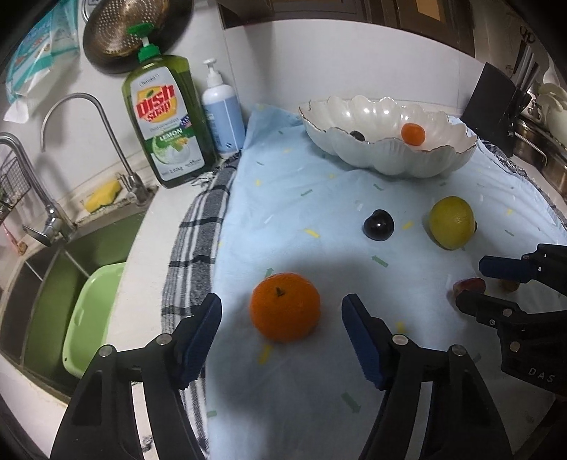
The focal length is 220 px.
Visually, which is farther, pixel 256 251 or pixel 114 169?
pixel 114 169

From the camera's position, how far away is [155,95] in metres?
0.214

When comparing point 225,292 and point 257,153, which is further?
point 257,153

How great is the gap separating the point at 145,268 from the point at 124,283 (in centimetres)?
3.3

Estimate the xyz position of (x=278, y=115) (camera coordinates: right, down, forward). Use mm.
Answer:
(-4, -235, 359)

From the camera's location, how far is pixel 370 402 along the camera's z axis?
9.5cm

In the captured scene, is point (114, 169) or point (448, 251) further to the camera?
point (114, 169)

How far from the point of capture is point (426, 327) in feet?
0.395

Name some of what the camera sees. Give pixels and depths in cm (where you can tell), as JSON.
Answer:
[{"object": "white pump bottle", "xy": [223, 113], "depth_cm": 29.6}, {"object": "dish soap bottle", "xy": [165, 120], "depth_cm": 24.6}, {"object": "green basin", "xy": [94, 318]}, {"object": "white scalloped bowl", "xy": [386, 159], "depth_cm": 20.2}, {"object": "light blue cloth", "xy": [301, 198], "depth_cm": 23.5}, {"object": "checked towel", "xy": [198, 226], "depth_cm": 23.1}]

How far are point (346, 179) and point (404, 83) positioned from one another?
0.359 m

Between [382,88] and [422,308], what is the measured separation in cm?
45.8

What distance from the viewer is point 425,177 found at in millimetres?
217

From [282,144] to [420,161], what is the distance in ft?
0.773

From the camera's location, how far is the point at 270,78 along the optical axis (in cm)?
32.3

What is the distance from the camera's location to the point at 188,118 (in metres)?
0.261

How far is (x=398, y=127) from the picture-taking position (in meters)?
0.335

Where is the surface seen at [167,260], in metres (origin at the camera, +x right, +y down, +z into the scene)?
(-0.119, 0.021, 0.207)

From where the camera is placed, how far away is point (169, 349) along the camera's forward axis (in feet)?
0.220
